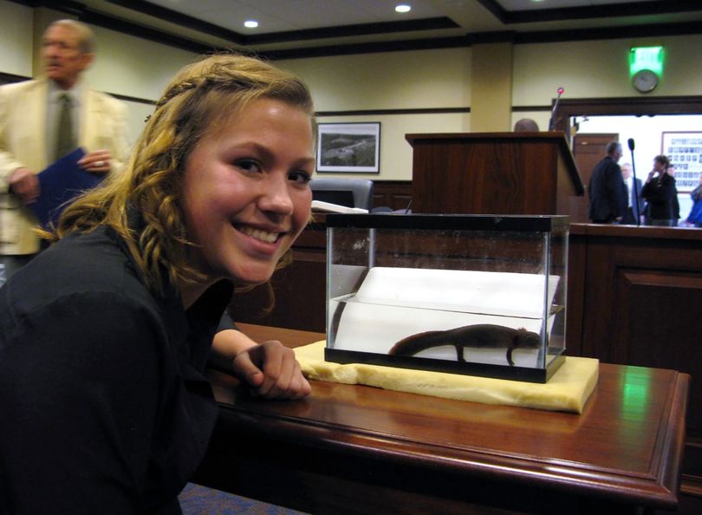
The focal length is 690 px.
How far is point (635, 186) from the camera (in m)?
3.135
